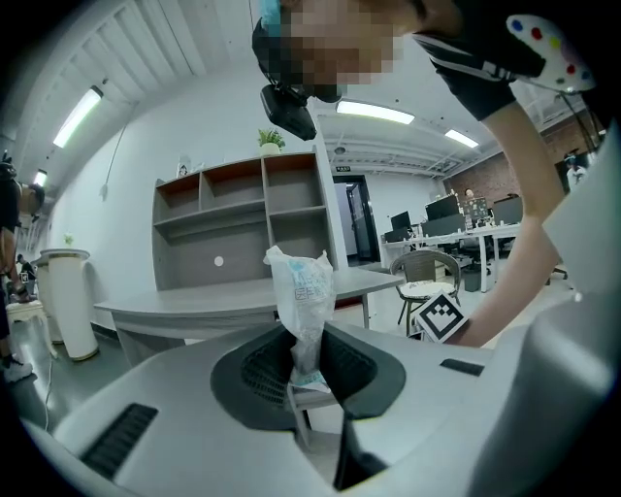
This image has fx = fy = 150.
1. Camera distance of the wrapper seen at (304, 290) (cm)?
9.9 centimetres
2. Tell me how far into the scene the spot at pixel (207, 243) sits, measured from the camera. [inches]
26.4 inches
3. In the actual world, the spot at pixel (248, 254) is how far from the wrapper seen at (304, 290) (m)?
0.669 metres
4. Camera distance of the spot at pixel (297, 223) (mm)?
729 millimetres
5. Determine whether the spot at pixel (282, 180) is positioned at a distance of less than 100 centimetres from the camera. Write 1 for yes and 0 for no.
1
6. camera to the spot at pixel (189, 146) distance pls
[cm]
67.5 centimetres
